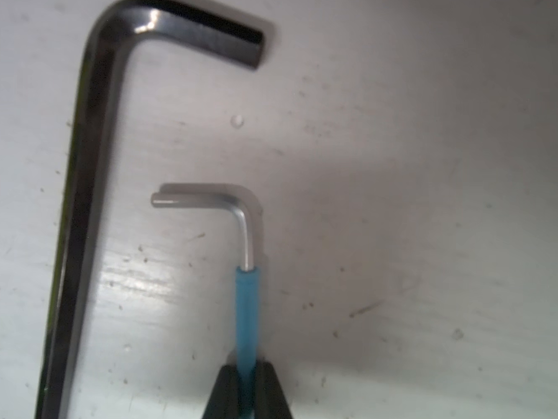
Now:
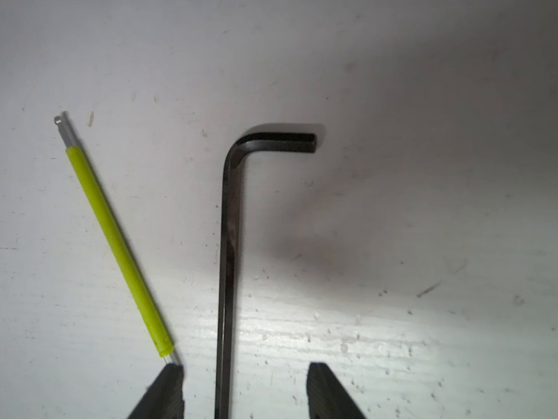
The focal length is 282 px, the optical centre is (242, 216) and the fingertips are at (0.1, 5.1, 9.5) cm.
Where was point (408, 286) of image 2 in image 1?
[341, 301]
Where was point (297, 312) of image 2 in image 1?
[183, 316]
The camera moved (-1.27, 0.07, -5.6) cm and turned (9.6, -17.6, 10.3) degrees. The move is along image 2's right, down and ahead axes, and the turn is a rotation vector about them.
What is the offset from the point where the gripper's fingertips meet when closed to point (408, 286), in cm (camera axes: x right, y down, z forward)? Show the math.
In image 1: (341, 301)
Lens distortion: small
With the camera's turn undone = (341, 301) rotated by (-9.6, 17.6, -10.3) degrees = (490, 345)
Parallax in x = 490 - 408 = 82 px
Pixels from centre = 490 - 242 = 248 px
Depth = (focal length * move right - pixels from centre * move ahead) / parallax = (282 * (-1.27) - 248 * (-5.6)) / 82 = (-358.14 - (-1388.8)) / 82 = 1030.66 / 82 = 12.6 cm
Right of the camera: about 7.4 cm
Down from the camera: about 2.9 cm
From the fingertips = (right, down, depth) - fingertips = (7.4, 2.9, 12.6) - (0.1, 5.1, 9.5) = (7.3, -2.2, 3.1) cm
Between the fingers? no
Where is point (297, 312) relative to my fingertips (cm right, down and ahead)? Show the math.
In image 1: (183, 316)
Lens distortion: small
With the camera's turn undone = (183, 316) rotated by (-9.6, 17.6, -10.3) degrees = (294, 374)
Parallax in y = 374 - 312 = 62 px
Pixels from centre = 374 - 216 = 158 px
Depth = (focal length * move down - pixels from centre * move ahead) / parallax = (282 * 0.07 - 158 * (-5.6)) / 62 = (19.74 - (-884.8)) / 62 = 904.54 / 62 = 14.6 cm
Right of the camera: about 2.8 cm
Down from the camera: about 4.6 cm
From the fingertips = (right, down, depth) - fingertips = (2.8, 4.6, 14.6) - (0.1, 5.1, 9.5) = (2.7, -0.5, 5.1) cm
Between the fingers? no
